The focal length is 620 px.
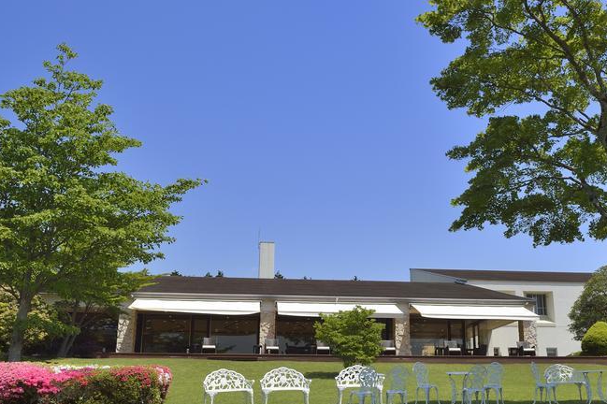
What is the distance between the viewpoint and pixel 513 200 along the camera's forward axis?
1414cm

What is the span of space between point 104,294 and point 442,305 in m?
16.9

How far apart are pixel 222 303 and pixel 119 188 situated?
10857 millimetres

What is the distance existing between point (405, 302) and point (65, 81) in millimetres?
18657

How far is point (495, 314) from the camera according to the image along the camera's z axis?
3004cm

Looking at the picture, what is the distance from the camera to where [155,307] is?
1107 inches

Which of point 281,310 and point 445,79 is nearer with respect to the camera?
point 445,79

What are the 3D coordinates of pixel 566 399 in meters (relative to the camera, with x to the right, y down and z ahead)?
(6.66, 5.02, 15.15)

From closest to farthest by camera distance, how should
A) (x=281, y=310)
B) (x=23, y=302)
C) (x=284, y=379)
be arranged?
(x=284, y=379)
(x=23, y=302)
(x=281, y=310)

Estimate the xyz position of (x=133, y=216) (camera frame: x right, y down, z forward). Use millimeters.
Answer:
(-5408, 476, 20410)

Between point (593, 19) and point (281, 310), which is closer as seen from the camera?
point (593, 19)

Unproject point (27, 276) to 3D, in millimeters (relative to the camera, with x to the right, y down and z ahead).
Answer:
(-8408, 2294, 19789)

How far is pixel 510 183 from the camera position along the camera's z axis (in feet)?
45.6

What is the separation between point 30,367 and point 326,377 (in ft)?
38.4

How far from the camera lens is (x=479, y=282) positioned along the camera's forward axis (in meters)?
44.9

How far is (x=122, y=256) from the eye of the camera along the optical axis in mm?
20367

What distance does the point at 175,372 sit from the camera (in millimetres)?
20981

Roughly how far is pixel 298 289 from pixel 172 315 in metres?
6.76

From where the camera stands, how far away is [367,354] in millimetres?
21124

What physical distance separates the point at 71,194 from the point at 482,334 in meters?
26.2

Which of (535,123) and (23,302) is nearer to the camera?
(535,123)

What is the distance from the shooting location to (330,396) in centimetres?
1541

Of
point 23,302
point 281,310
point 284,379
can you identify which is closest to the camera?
point 284,379
